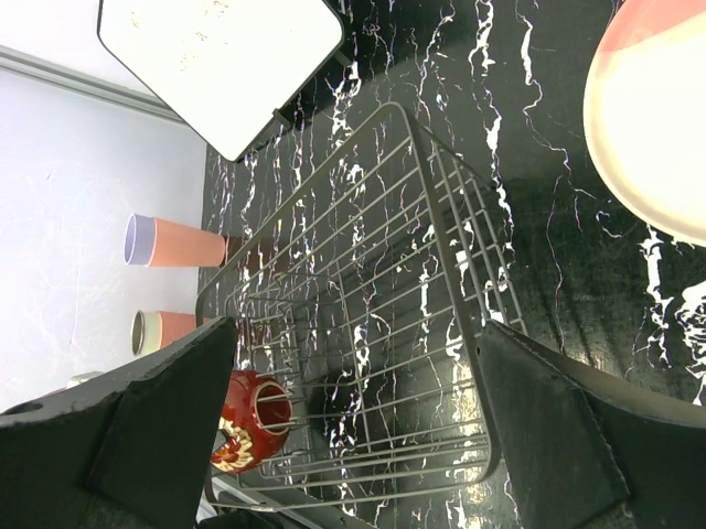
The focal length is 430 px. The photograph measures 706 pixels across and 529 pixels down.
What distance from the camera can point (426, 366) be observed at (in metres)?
0.40

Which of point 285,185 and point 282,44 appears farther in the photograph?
point 285,185

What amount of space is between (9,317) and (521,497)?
0.88 m

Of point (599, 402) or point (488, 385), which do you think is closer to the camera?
point (599, 402)

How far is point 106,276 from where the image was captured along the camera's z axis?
0.82m

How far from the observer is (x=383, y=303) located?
453mm

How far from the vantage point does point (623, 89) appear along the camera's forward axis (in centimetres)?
27.1

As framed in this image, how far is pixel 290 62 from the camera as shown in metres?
0.56

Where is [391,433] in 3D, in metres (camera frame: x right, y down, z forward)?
(0.033, 0.162, 0.425)

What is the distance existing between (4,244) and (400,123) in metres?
0.71

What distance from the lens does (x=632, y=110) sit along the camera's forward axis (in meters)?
0.27

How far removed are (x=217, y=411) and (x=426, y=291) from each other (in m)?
0.30

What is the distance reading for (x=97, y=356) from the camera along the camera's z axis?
79.0 cm

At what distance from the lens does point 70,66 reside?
801mm

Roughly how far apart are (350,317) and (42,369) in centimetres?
59.9

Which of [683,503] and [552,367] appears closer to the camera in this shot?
[683,503]

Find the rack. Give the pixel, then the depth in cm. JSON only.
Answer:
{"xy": [375, 276], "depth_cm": 46.6}

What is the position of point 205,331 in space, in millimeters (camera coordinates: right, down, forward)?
(-45, 18, 127)
